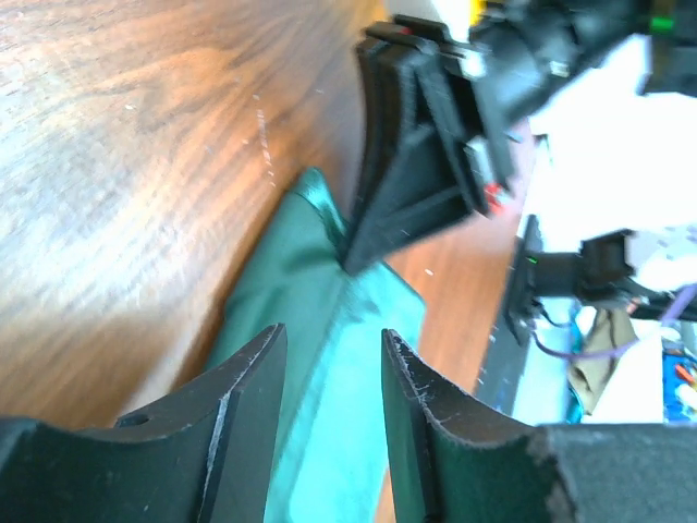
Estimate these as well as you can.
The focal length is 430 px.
From the viewpoint of this shot, is the napkin @ 285,272 under 50cm away?
Answer: Yes.
From the viewpoint of this shot, is point 597,109 under 160cm away?
Answer: Yes.
From the viewpoint of this shot, is point 510,274 under 140cm away?
Answer: Yes.
From the viewpoint of this shot, is point 47,83 under 10cm away?
Answer: No.
